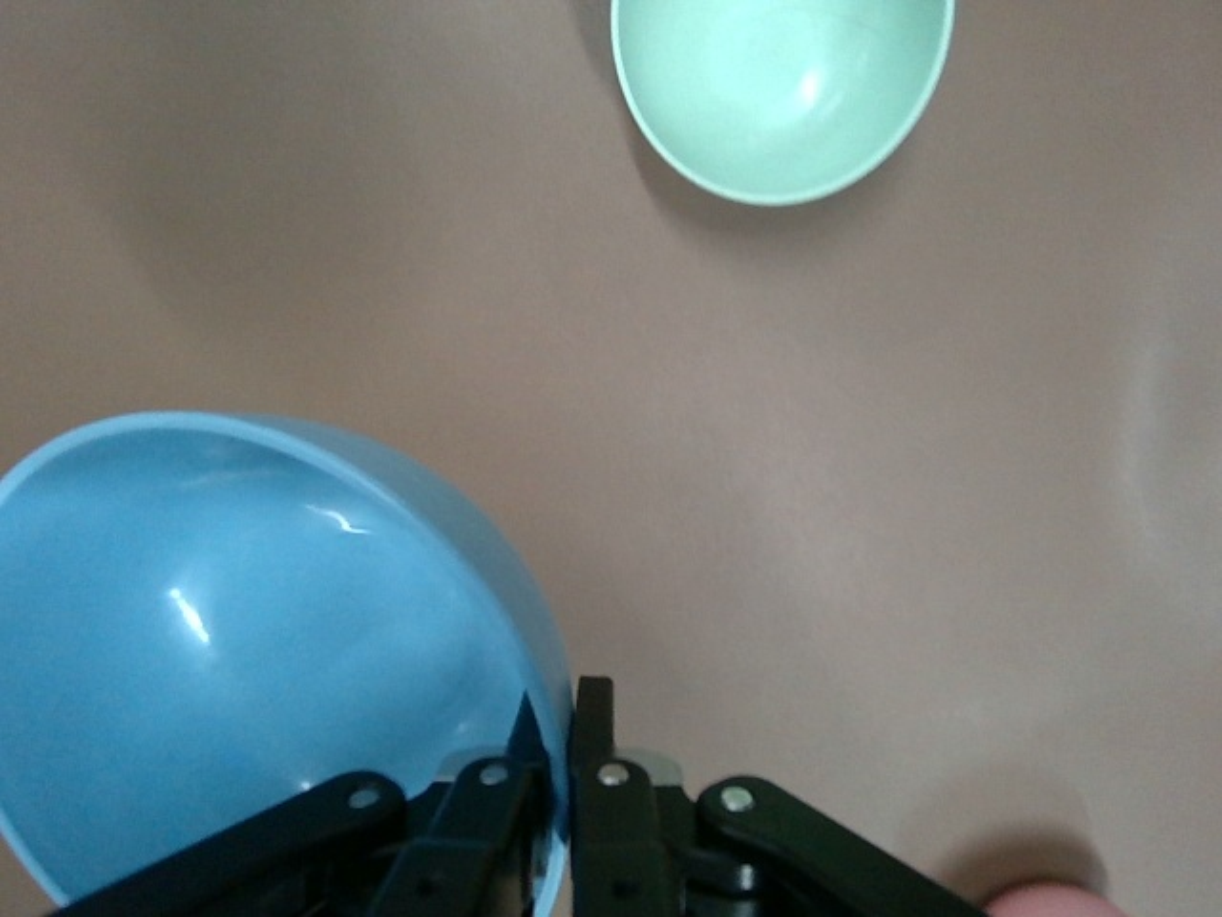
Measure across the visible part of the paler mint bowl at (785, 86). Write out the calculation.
Real size: about 12.2 cm
Edges: (627, 103), (927, 103)
Size in pixels = 927 - 627 = 300 px
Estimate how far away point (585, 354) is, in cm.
38.5
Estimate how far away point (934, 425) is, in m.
0.406
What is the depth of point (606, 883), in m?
0.086
